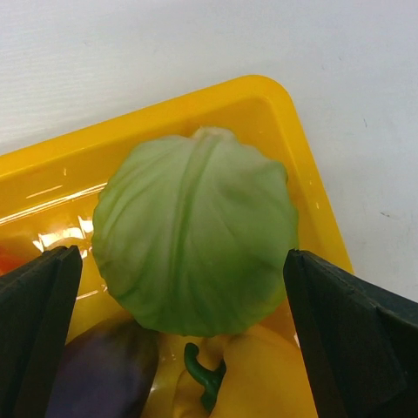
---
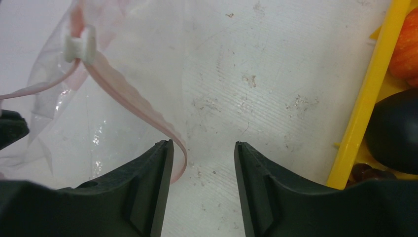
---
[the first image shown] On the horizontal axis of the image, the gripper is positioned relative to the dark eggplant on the right.
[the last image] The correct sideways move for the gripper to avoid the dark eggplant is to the left.
